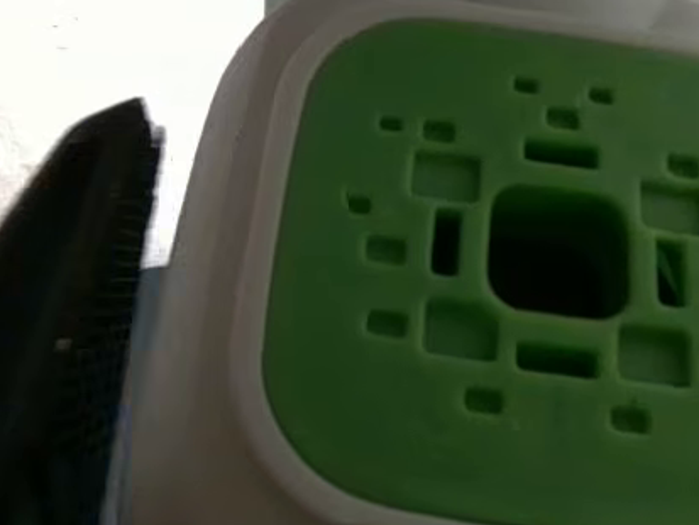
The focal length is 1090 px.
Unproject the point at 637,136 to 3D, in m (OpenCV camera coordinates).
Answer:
(0.022, -0.010, 0.084)

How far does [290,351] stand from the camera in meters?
0.075

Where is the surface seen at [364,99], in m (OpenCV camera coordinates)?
(0.001, -0.013, 0.085)

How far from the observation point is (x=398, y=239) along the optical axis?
0.079m

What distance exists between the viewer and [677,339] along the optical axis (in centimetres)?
7.8

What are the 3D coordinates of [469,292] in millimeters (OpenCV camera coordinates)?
(8, 2, 77)

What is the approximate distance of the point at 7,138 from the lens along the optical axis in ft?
0.794

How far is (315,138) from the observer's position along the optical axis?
3.26 inches

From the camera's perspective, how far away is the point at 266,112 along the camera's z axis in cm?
8.5

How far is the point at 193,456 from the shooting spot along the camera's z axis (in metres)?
0.073

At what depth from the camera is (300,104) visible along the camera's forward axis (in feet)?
0.277

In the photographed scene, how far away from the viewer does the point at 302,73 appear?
86 mm
